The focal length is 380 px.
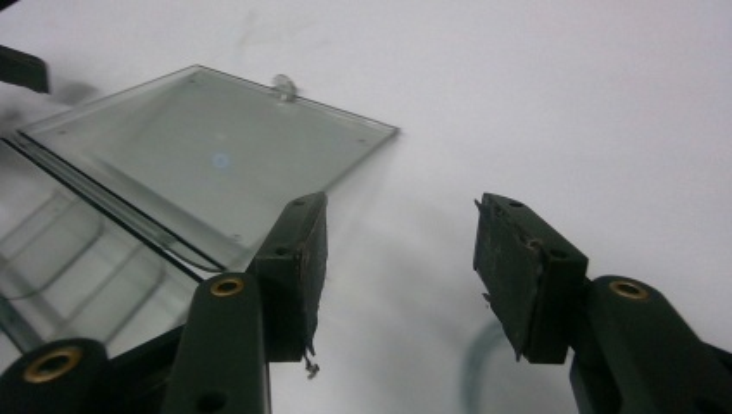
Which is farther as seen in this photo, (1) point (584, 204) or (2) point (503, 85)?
(2) point (503, 85)

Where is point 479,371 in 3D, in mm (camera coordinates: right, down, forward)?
(43, 63, 141)

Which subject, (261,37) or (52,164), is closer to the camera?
(52,164)

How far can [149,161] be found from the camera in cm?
24.2

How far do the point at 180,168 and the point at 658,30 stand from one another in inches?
12.07

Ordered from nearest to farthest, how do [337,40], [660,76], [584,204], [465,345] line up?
[465,345], [584,204], [660,76], [337,40]

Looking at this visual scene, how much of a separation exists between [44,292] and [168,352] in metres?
0.191

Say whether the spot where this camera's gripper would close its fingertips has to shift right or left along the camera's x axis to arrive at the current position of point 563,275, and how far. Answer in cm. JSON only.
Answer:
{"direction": "right", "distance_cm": 2.9}

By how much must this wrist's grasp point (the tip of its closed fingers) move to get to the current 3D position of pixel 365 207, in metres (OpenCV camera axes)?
(-0.009, -0.006, 0.079)

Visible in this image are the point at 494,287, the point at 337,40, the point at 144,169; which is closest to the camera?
the point at 494,287

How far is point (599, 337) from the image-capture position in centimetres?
6.3

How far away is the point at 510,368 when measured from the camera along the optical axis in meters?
0.140

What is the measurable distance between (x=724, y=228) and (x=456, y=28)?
7.61 inches

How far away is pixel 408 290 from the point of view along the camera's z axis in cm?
16.4

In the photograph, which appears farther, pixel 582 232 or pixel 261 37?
pixel 261 37

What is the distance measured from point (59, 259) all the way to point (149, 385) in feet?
0.652

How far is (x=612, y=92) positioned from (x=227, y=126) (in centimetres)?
23.2

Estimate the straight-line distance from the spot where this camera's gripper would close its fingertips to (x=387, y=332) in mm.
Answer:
63

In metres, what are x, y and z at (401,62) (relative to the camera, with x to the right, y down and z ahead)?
(0.024, -0.097, 0.253)

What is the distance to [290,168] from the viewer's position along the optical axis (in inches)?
8.53

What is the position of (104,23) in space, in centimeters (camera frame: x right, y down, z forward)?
(-26.1, -18.4, 37.3)

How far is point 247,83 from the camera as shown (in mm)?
270

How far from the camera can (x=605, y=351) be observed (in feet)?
0.198

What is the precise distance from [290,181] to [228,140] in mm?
61

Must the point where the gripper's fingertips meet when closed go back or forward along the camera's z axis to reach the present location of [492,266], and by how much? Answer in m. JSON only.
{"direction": "back", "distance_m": 0.017}

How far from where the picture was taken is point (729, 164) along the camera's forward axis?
171 mm

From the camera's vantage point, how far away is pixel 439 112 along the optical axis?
22.0 centimetres
